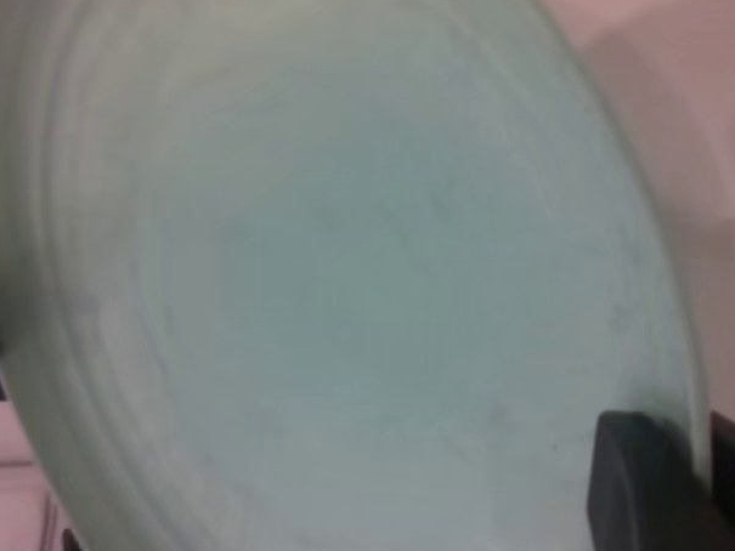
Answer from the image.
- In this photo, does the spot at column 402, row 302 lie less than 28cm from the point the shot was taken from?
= yep
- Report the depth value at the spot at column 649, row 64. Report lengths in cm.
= 22.0
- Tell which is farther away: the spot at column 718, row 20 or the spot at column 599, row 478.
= spot at column 718, row 20
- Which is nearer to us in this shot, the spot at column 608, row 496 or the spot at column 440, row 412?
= spot at column 608, row 496
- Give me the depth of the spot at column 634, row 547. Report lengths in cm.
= 8.6
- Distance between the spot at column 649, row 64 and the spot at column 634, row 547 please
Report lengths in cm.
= 17.2
